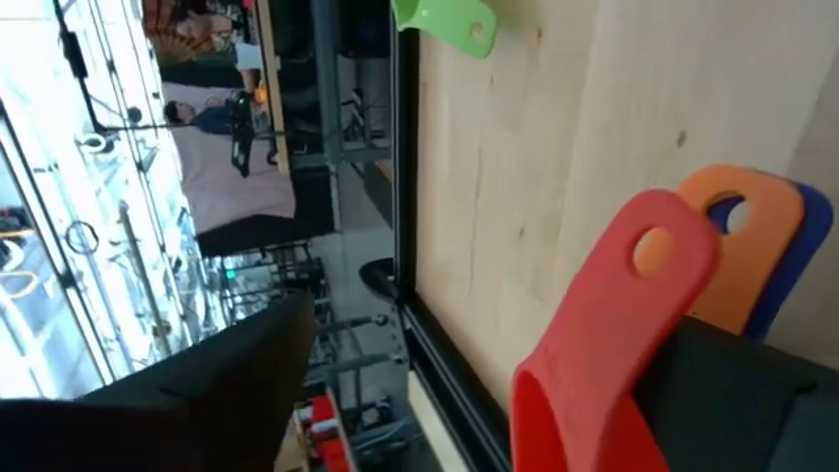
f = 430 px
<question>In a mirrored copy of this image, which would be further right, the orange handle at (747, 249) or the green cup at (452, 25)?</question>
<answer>the green cup</answer>
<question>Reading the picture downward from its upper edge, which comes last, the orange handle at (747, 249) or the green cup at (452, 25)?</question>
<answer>the orange handle</answer>
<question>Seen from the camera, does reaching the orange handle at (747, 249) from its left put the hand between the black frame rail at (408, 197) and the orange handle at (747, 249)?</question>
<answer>yes</answer>
